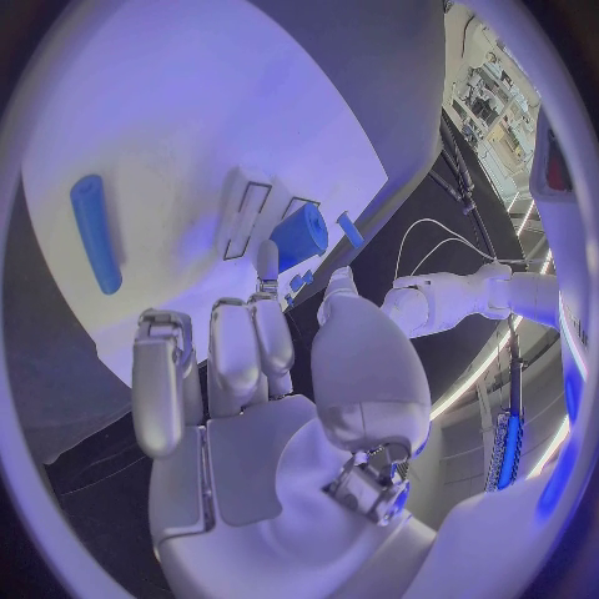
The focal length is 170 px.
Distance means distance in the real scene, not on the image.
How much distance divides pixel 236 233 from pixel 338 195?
13.3cm

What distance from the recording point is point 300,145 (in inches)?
3.74

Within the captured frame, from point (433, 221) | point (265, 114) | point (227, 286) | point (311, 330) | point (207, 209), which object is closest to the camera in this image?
point (265, 114)

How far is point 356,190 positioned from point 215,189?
0.189 metres

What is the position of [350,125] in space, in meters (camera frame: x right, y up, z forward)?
(0.046, 0.112, 0.104)

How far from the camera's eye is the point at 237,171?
3.28 inches

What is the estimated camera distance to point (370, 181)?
0.679ft

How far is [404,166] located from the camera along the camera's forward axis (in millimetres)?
252

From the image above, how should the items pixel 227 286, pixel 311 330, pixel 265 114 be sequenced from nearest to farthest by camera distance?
pixel 265 114
pixel 227 286
pixel 311 330

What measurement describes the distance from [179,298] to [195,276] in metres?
0.024

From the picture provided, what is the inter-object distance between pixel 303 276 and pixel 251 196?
0.228m

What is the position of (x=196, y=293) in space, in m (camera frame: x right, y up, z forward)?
(-0.091, 0.004, 0.144)

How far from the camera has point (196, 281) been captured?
0.132 metres

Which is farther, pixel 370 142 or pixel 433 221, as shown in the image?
pixel 433 221

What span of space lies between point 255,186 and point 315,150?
56 millimetres

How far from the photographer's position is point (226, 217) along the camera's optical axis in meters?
0.101

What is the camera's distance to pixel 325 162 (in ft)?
0.405

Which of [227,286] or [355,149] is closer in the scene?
[355,149]

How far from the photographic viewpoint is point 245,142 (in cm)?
7.2

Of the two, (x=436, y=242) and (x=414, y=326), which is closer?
(x=414, y=326)

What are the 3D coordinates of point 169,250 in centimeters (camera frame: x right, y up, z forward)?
(-7.8, 2.5, 8.8)

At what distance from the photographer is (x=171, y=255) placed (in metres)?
0.093

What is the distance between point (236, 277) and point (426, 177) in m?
0.735
